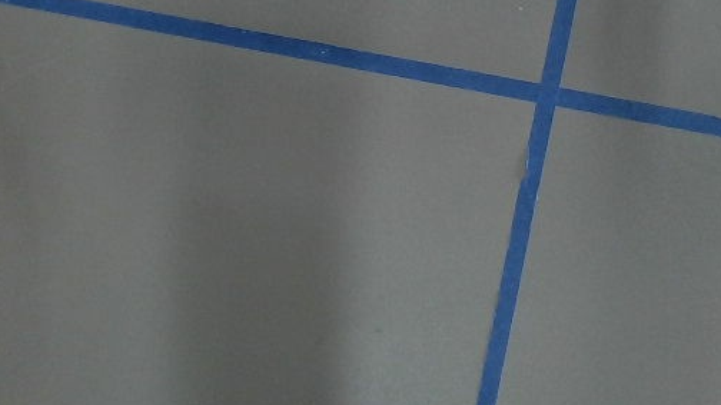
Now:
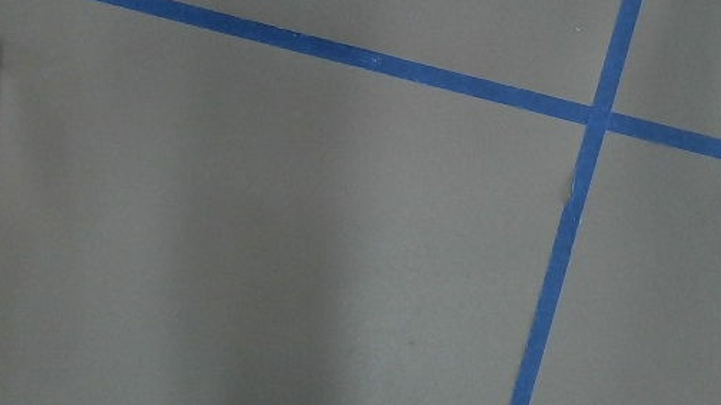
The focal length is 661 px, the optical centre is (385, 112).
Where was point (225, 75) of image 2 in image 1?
[178, 75]
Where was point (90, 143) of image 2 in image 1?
[50, 152]
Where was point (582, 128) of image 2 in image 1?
[533, 105]
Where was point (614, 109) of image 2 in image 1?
[562, 85]
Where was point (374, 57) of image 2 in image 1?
[323, 49]
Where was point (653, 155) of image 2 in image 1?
[604, 128]
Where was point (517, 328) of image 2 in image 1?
[482, 309]
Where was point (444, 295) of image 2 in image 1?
[407, 280]
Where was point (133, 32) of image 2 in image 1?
[86, 39]
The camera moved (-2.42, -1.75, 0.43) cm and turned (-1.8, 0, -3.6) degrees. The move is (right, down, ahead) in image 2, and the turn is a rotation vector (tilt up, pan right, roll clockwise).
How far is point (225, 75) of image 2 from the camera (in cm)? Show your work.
In image 1: (178, 75)
Lens distortion: small
Corrected for the turn = (178, 75) rotated by (1.8, 0, 3.6) degrees = (181, 41)
Disparity in x = 181 - 225 = -44 px
Pixels from centre = 181 - 385 = -204 px
Depth = (focal length * move right - pixels from centre * move ahead) / disparity = (661 * (-2.42) - (-204) * 0.43) / (-44) = (-1599.62 - (-87.72)) / (-44) = -1511.9 / (-44) = 34.4 cm
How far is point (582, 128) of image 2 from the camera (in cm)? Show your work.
In image 1: (533, 105)
Lens distortion: small
Corrected for the turn = (533, 105) rotated by (1.8, 0, 3.6) degrees = (534, 94)
Disparity in x = 534 - 582 = -48 px
Pixels from centre = 534 - 385 = 149 px
Depth = (focal length * move right - pixels from centre * move ahead) / disparity = (661 * (-2.42) - 149 * 0.43) / (-48) = (-1599.62 - 64.07) / (-48) = -1663.69 / (-48) = 34.7 cm
